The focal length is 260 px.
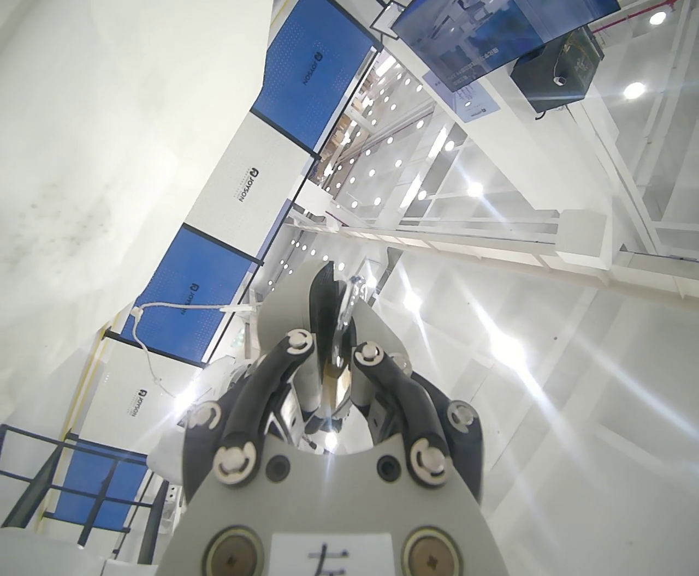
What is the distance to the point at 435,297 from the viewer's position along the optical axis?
766.4cm

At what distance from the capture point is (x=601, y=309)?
4623 mm

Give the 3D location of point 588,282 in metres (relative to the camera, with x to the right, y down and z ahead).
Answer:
(4.980, -0.123, 4.957)

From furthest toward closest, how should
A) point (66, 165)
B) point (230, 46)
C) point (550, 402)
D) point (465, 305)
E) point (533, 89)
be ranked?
point (465, 305) > point (550, 402) > point (533, 89) > point (230, 46) > point (66, 165)

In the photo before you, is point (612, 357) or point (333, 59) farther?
point (612, 357)

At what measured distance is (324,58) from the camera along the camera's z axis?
111.51 inches

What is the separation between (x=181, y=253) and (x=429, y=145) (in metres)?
7.832

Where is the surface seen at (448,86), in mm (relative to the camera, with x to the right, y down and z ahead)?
(1035, -1928, 2389)

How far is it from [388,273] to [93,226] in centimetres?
916.6

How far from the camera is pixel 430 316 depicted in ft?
24.966

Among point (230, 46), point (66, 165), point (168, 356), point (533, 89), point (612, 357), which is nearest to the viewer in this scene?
point (66, 165)

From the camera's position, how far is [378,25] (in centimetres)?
230.2

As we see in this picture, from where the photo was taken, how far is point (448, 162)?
7.958 m

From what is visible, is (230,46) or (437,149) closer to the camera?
(230,46)

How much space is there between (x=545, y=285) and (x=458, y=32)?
18.546ft

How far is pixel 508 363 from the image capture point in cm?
569.0

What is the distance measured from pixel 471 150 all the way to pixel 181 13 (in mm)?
8934

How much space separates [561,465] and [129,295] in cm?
646.8

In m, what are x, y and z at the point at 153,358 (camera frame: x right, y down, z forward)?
(-2.410, 0.906, 3.273)

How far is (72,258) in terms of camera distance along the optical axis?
225 mm

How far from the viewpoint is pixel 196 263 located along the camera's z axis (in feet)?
10.242

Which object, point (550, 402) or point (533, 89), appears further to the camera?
point (550, 402)

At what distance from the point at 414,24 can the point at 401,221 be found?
694.7 centimetres
